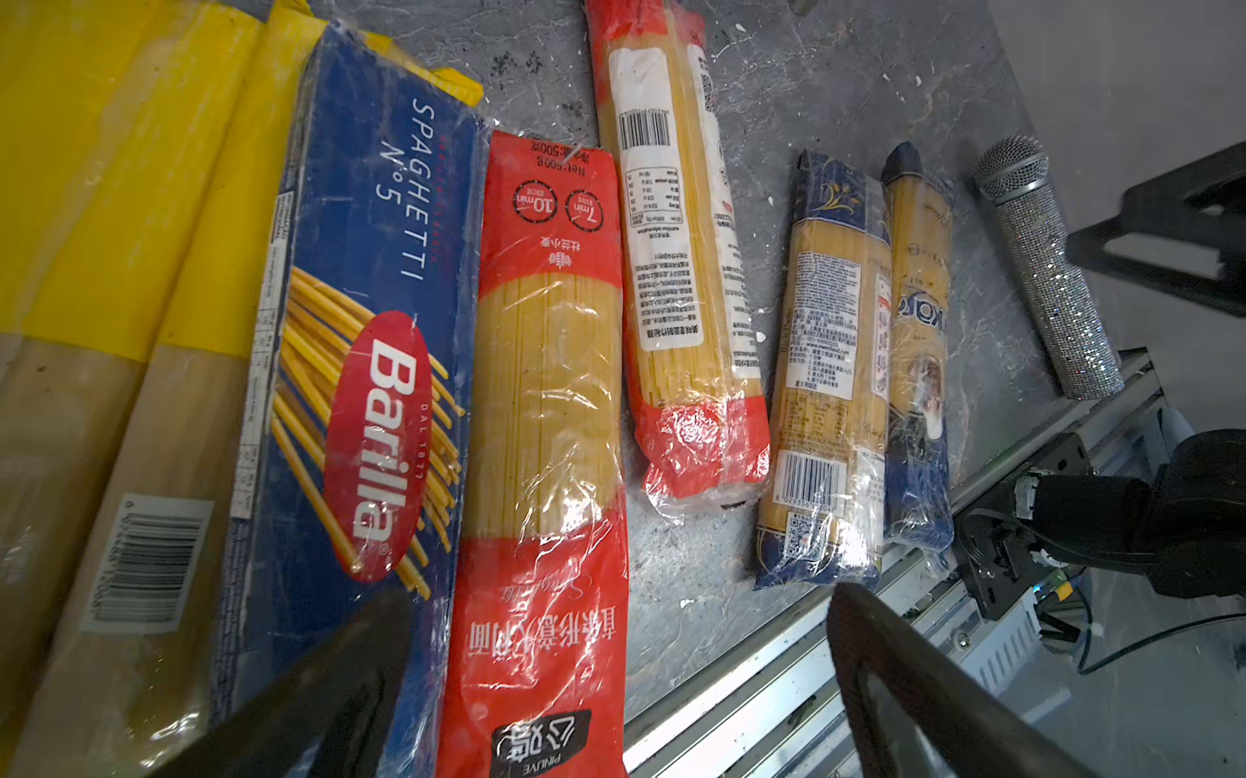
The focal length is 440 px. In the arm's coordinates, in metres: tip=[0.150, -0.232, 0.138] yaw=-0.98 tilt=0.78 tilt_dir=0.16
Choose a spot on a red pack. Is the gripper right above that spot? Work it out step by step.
Red pack: at (538, 627)
Spot straight below the gripper: (529, 554)
Gap right in the image ≈ 0.005 m
Gap up in the image ≈ -0.027 m
Image right, in the arm's axes = (cos(yaw), sin(yaw)) = (cos(-0.98), sin(-0.98)) = (0.557, -0.830)
Image up, in the arm's axes = (-sin(yaw), cos(yaw)) = (0.830, 0.557)
Move = gap right × image right + gap up × image up = 0.005 × (0.557, -0.830) + (-0.027) × (0.830, 0.557) = (-0.020, -0.019) m
Target = tip + move = (0.150, -0.232) + (-0.020, -0.019) = (0.130, -0.251) m
Distance to move = √((-0.020)² + (-0.019)²) = 0.028 m
Lined up (within 0.02 m)? 0.028 ≥ 0.02, so no
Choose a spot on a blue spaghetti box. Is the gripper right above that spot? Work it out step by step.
Blue spaghetti box: at (352, 452)
Spot straight below the gripper: (529, 554)
Gap right in the image ≈ -0.063 m
Gap up in the image ≈ 0.037 m
Image right, in the arm's axes = (cos(yaw), sin(yaw)) = (cos(-0.98), sin(-0.98)) = (0.557, -0.830)
Image up, in the arm's axes = (-sin(yaw), cos(yaw)) = (0.830, 0.557)
Move = gap right × image right + gap up × image up = -0.063 × (0.557, -0.830) + 0.037 × (0.830, 0.557) = (-0.004, 0.073) m
Target = tip + move = (0.150, -0.232) + (-0.004, 0.073) = (0.146, -0.159) m
Distance to move = √((-0.004)² + 0.073²) = 0.073 m
Lined up (within 0.02 m)? 0.073 ≥ 0.02, so no
